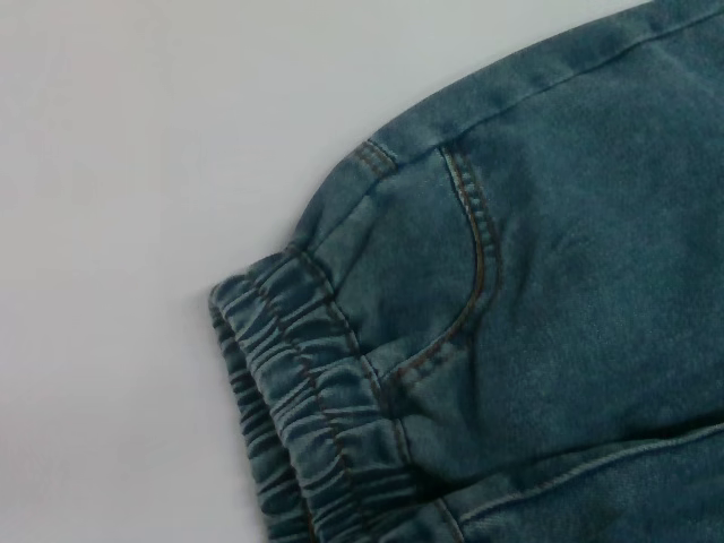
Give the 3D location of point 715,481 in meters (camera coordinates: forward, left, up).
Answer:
(0.244, -0.127, -0.072)

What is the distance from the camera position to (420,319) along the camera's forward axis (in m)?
0.276

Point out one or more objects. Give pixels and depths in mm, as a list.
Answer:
- pocket curve (481, 272): 282 mm
- ruched waist (307, 419): 258 mm

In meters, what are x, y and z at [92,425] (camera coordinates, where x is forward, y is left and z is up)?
(0.277, 0.104, -0.060)

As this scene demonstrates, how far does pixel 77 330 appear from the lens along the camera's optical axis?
0.955 ft

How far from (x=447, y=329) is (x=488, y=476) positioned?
2.28 inches

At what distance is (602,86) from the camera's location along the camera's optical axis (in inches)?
12.29

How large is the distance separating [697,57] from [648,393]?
16.8cm

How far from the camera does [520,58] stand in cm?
31.9

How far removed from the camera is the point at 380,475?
0.818 feet

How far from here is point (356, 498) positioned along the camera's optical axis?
24.7 centimetres

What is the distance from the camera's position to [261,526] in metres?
0.260

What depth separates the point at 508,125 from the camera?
299 millimetres

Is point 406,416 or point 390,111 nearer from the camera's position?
point 406,416

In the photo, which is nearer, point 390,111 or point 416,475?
point 416,475

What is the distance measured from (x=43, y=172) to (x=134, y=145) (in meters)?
0.042

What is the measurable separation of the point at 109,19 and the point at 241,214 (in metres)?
0.131
